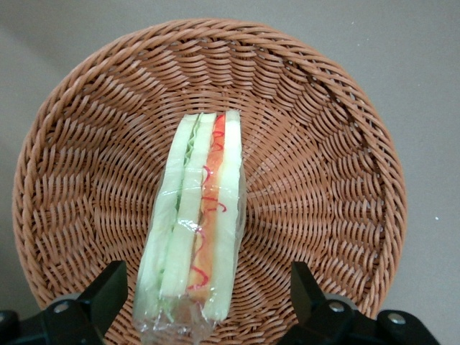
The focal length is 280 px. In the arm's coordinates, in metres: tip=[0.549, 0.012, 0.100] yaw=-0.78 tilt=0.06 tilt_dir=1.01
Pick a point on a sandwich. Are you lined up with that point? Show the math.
Sandwich: at (198, 222)
Where the gripper would land: (211, 265)
Offset right in the picture ≈ -0.006 m
Offset up in the picture ≈ 0.028 m
Picture right, in the arm's axes = (cos(yaw), sin(yaw)) = (cos(-0.78), sin(-0.78)) = (0.711, -0.703)
Picture up, in the arm's axes = (-sin(yaw), cos(yaw)) = (0.703, 0.711)
Move = offset right × picture right + offset up × picture up = -0.006 × (0.711, -0.703) + 0.028 × (0.703, 0.711) = (0.015, 0.024) m
Target = tip + move = (0.549, 0.012) + (0.015, 0.024) = (0.564, 0.036) m
Distance to move = √(0.015² + 0.024²) = 0.028 m
Lined up (within 0.02 m)? 0.028 ≥ 0.02, so no
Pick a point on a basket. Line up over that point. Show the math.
Basket: at (324, 144)
Where the gripper would land: (211, 265)
Offset right in the picture ≈ 0.091 m
Offset up in the picture ≈ 0.070 m
Picture right, in the arm's axes = (cos(yaw), sin(yaw)) = (cos(-0.78), sin(-0.78)) = (0.711, -0.703)
Picture up, in the arm's axes = (-sin(yaw), cos(yaw)) = (0.703, 0.711)
Move = offset right × picture right + offset up × picture up = 0.091 × (0.711, -0.703) + 0.070 × (0.703, 0.711) = (0.114, -0.014) m
Target = tip + move = (0.549, 0.012) + (0.114, -0.014) = (0.663, -0.002) m
Distance to move = √(0.114² + (-0.014)²) = 0.115 m
Lined up already (within 0.02 m)? 0.115 ≥ 0.02, so no
